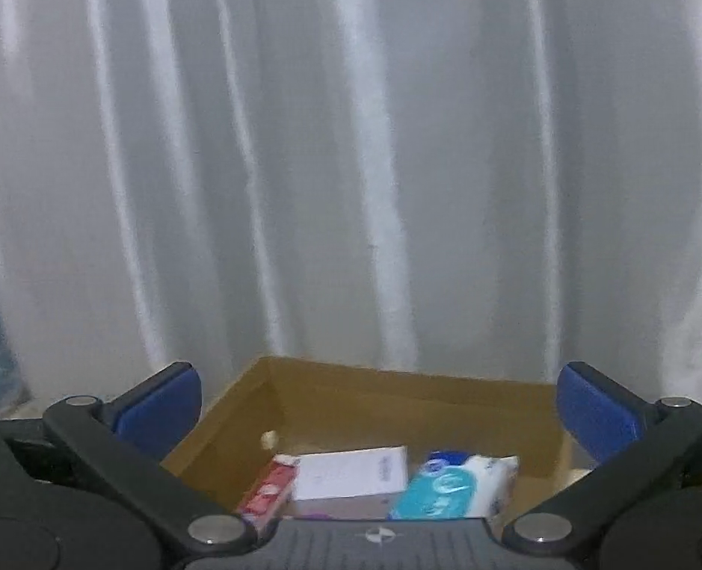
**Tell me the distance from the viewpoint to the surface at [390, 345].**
0.624 metres or so.

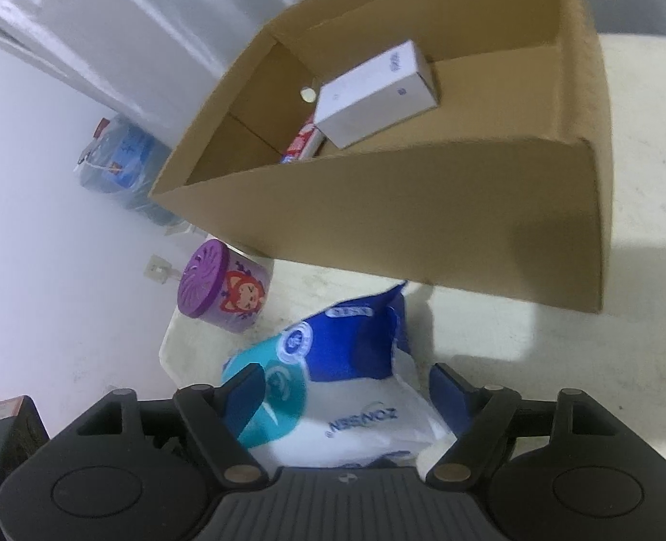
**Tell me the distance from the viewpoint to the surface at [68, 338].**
0.986 metres or so.

